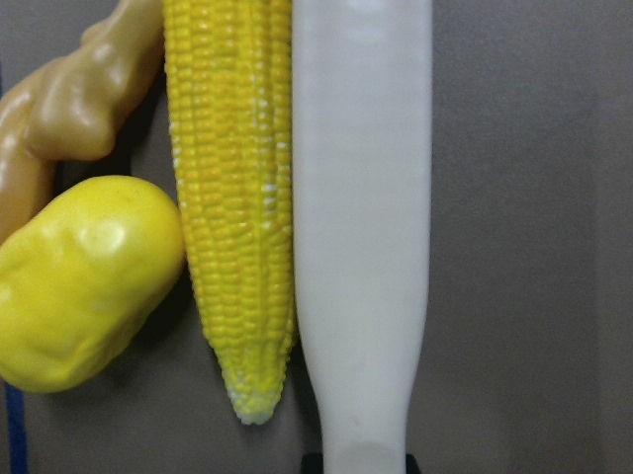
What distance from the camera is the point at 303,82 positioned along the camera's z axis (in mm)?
112

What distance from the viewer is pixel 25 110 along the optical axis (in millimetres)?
168

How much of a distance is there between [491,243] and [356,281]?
89mm

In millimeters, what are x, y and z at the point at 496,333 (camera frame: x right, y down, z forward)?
(70, 38, 179)

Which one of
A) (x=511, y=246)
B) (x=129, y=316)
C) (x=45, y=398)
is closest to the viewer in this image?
(x=129, y=316)

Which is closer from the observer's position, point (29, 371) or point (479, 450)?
point (29, 371)

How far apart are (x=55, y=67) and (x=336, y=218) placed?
0.128m

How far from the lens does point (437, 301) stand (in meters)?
0.182

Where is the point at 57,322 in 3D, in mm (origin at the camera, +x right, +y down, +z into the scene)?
(-83, 28, 146)

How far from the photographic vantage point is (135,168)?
0.199m

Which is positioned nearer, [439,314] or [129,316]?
[129,316]

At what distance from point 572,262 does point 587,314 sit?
21 mm

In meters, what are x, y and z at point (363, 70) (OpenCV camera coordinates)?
(0.011, -0.039, 0.107)

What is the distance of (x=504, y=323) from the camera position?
0.586ft

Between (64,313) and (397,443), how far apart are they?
109 mm

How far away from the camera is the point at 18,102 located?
0.552 feet

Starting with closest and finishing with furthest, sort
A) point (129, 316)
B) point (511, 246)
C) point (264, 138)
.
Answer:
1. point (264, 138)
2. point (129, 316)
3. point (511, 246)

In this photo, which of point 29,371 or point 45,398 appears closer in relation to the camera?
point 29,371

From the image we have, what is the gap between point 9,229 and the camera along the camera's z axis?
0.544ft

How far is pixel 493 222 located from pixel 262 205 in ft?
0.308

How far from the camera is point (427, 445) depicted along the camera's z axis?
18.6 cm

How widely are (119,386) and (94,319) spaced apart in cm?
7.3

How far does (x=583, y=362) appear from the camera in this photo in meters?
0.175
